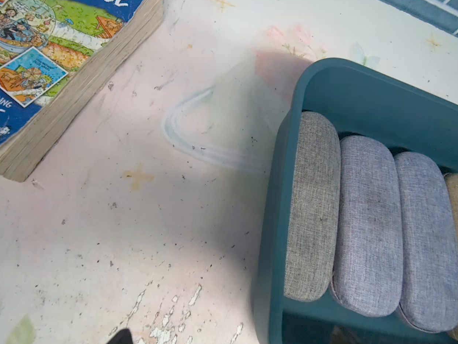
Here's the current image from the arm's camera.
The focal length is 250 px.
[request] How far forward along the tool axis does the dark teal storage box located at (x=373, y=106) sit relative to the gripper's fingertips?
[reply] 18.3 cm
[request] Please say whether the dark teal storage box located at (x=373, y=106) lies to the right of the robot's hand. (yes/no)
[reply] yes
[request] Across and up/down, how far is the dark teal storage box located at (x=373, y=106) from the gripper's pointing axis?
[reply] 13.5 cm right, then 4.5 cm up
